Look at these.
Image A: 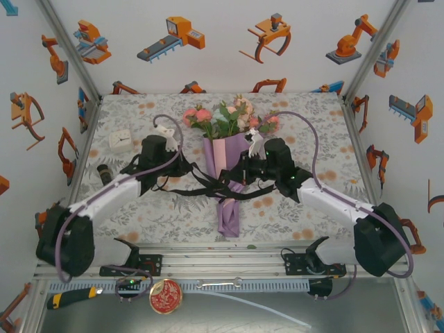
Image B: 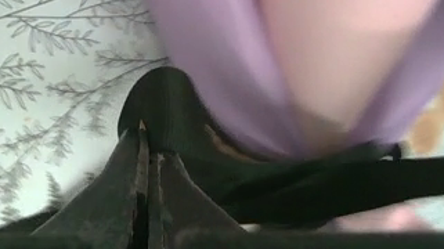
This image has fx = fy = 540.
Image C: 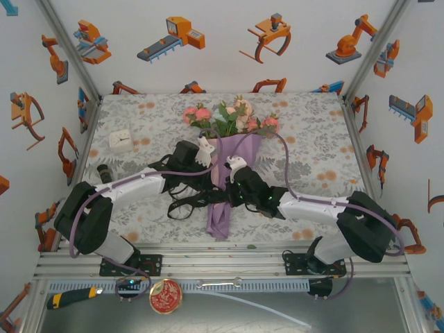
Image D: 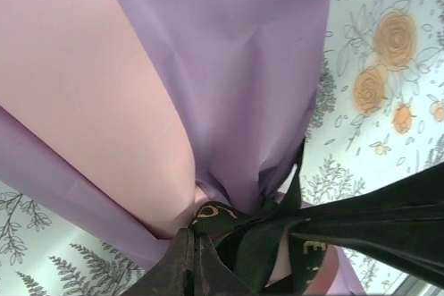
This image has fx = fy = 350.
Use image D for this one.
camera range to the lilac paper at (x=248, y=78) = 16.0 cm
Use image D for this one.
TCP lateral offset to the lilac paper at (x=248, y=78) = 2.4 cm to the right
